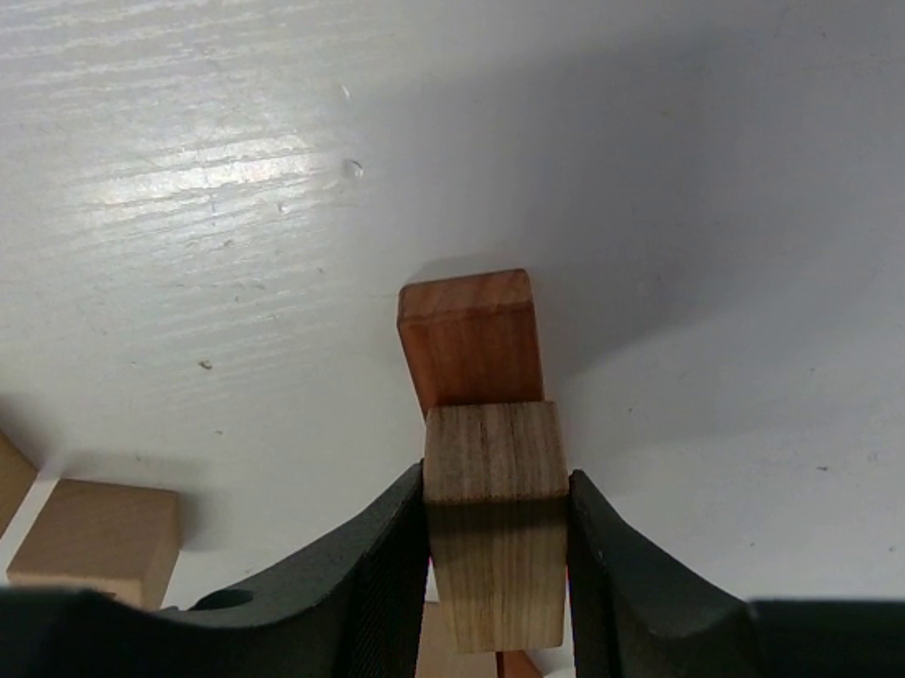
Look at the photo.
true width of the reddish-brown bar (cm) ... 2.9
camera depth of the reddish-brown bar (cm) ... 13.9
lens-to-tan block distance (cm) ... 13.7
